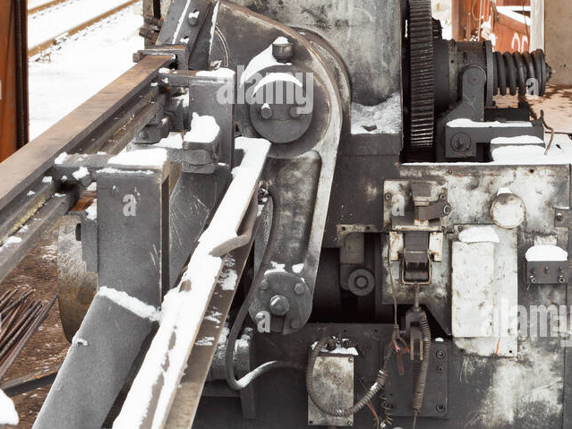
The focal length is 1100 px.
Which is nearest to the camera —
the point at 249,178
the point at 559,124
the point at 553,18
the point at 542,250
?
the point at 249,178

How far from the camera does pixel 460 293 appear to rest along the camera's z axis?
3404 millimetres

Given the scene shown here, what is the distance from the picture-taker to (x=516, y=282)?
342 cm

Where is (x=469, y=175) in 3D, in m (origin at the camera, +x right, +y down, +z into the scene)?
(0.56, -0.12, 3.39)

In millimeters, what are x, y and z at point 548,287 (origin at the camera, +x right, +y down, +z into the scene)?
(813, 223, 3447)

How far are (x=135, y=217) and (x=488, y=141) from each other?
2017mm

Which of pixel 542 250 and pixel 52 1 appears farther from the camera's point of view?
pixel 52 1

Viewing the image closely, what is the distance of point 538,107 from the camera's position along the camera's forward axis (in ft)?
15.4

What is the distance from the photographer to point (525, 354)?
3.51 metres

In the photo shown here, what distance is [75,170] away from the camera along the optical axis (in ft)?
6.34

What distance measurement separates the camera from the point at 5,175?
6.00 ft

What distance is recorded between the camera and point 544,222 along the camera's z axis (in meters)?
3.41

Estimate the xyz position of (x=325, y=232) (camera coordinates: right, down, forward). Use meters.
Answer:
(0.12, 0.06, 3.48)

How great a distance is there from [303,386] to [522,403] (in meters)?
0.70

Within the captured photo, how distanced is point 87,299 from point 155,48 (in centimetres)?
74

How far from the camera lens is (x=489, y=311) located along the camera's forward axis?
3.42m

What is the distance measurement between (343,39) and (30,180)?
1806 millimetres

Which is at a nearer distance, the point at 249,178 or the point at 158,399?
the point at 158,399

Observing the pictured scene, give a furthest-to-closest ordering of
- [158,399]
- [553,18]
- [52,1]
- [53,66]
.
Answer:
[52,1] → [53,66] → [553,18] → [158,399]

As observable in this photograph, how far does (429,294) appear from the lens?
3479mm

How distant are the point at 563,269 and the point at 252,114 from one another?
1.10 meters

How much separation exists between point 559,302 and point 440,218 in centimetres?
45

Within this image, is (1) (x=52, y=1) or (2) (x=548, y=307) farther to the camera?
(1) (x=52, y=1)
